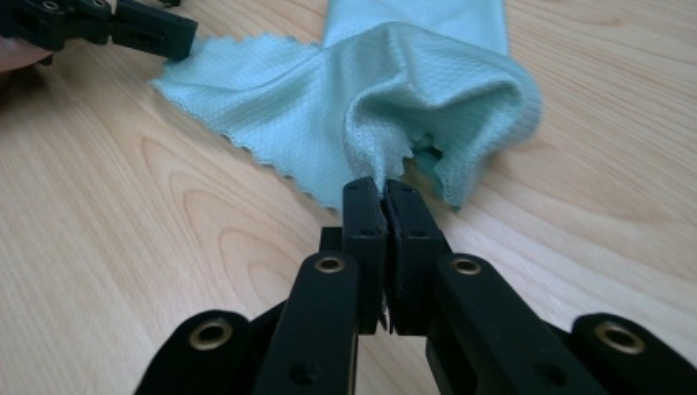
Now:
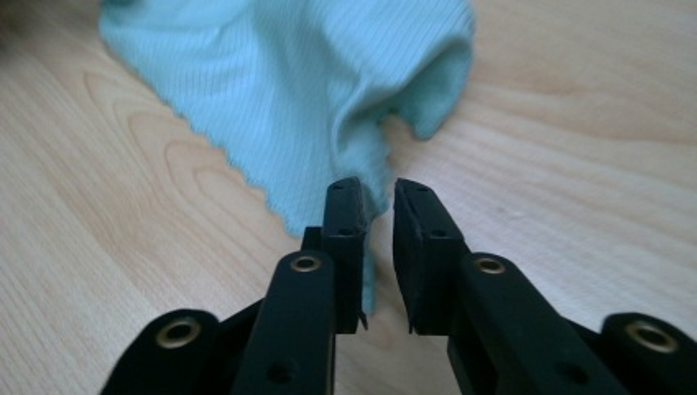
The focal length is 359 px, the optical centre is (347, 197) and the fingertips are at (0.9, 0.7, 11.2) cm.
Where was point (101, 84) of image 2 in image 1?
[158, 152]
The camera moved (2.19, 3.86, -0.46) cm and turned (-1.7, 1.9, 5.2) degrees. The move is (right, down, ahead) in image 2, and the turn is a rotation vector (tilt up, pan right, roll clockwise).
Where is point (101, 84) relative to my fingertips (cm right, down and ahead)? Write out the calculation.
In image 1: (158, 152)
Lens distortion: small
Corrected for the turn = (158, 152) rotated by (1.7, -1.9, -5.2) degrees = (138, 158)
Disparity in y = 158 - 84 = 74 px
Pixels from centre = 158 - 197 = -39 px
Depth = (focal length * move down - pixels from centre * move ahead) / disparity = (359 * 3.86 - (-39) * (-0.46)) / 74 = (1385.74 - 17.94) / 74 = 1367.8 / 74 = 18.5 cm
Right of the camera ~ -12.9 cm
Down from the camera ~ -5.9 cm
Offset = (right, down, depth) - fingertips = (-12.9, -5.9, 18.5) - (0.9, 0.7, 11.2) = (-13.8, -6.6, 7.3) cm
Between the fingers? no
